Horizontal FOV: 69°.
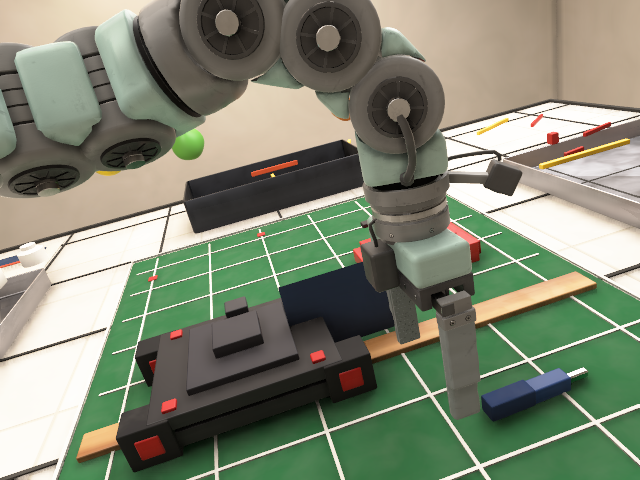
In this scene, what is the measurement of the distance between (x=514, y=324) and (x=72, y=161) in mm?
522

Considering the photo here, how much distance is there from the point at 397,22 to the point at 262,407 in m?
2.334

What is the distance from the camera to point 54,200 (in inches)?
91.37

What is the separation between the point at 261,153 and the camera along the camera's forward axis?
8.113 feet

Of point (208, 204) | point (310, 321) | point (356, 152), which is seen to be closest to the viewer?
point (310, 321)

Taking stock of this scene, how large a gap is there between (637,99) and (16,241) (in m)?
3.123

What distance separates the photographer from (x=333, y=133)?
2524mm

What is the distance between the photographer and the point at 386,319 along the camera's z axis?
2.075 feet

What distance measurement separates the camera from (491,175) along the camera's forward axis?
0.374 metres

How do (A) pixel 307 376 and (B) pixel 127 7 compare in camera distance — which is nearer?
(A) pixel 307 376

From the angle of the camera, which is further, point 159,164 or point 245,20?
point 159,164

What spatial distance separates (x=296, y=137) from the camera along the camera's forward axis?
248.6 centimetres

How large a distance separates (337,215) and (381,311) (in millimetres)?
476

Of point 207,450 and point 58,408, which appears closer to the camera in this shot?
point 207,450

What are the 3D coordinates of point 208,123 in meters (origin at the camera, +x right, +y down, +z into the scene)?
(-0.564, -0.589, 2.360)

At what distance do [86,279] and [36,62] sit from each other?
2.737 feet

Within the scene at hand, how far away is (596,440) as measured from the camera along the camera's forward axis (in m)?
0.422

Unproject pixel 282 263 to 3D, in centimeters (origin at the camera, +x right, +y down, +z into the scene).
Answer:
(-7.3, 4.6, 90.4)

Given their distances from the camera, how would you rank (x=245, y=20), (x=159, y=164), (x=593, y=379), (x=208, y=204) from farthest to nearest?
(x=159, y=164)
(x=208, y=204)
(x=593, y=379)
(x=245, y=20)

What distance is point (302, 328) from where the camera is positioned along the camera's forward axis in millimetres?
591

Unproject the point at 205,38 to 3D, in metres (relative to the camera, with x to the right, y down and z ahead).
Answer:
(-0.076, -0.134, 0.310)

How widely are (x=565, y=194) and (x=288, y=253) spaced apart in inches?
21.48

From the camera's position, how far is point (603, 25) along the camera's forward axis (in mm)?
2300
